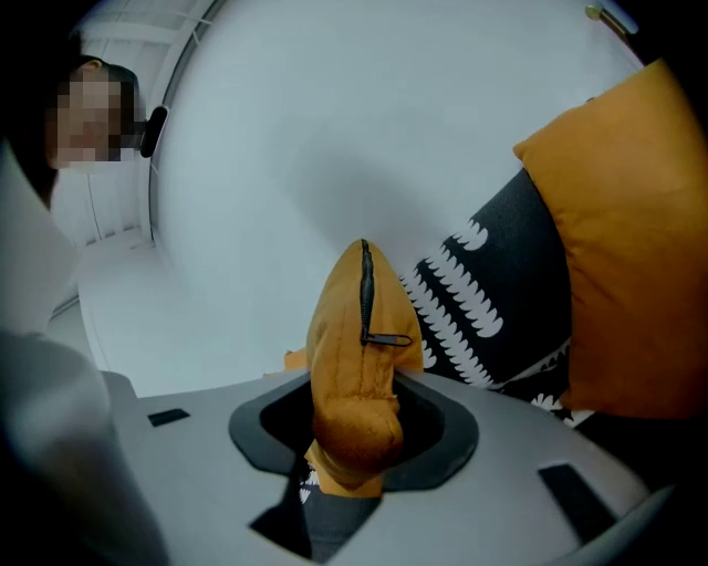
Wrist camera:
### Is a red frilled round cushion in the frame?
no

### nearer the camera? the surface at (289, 253) or the surface at (247, 259)
the surface at (289, 253)

### depth check: the surface at (406, 226) vs the surface at (304, 329), which is farther
the surface at (304, 329)

